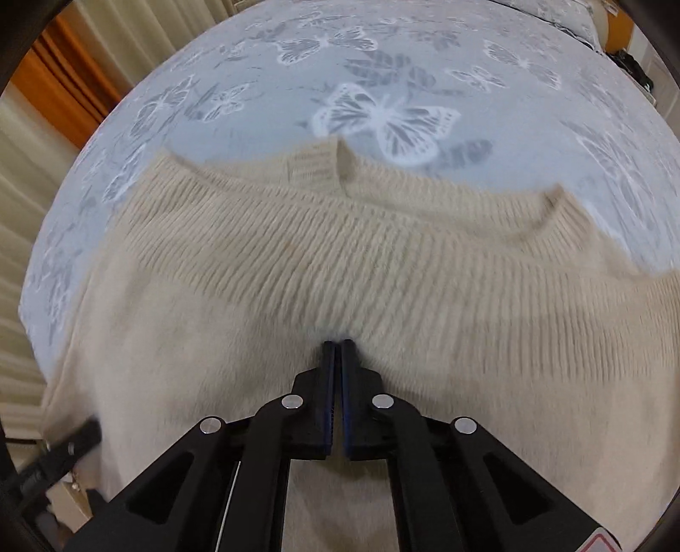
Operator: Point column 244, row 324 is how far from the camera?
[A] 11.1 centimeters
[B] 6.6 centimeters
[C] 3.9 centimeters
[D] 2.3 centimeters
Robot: [A] 11.1 centimeters
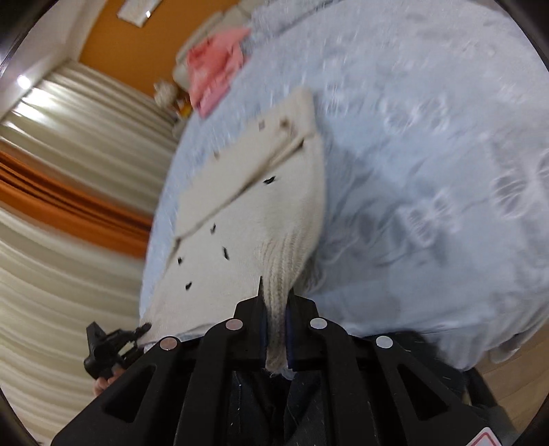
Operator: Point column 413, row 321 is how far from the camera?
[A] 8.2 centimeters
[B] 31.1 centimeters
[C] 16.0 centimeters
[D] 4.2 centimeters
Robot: [C] 16.0 centimeters
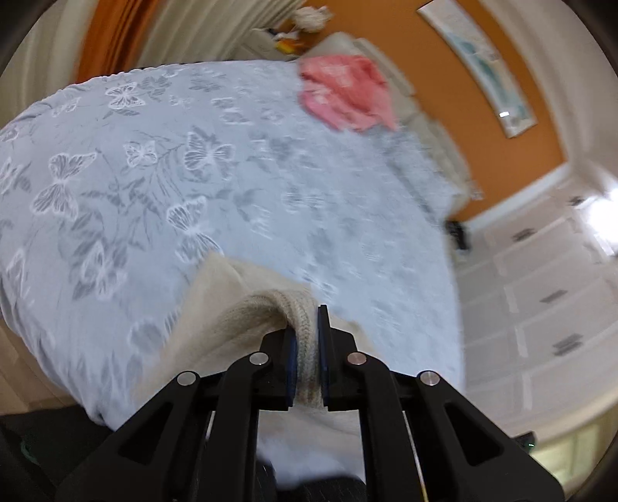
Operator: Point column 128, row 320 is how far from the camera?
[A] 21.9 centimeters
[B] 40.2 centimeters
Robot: [A] 21.9 centimeters
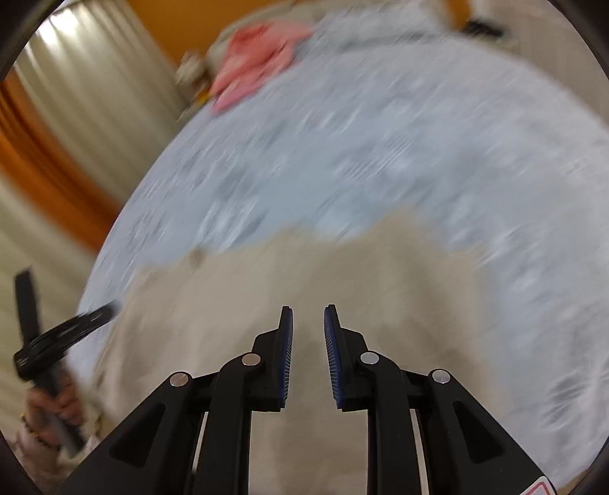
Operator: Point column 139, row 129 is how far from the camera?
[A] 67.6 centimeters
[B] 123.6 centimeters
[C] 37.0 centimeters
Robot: [B] 123.6 centimeters
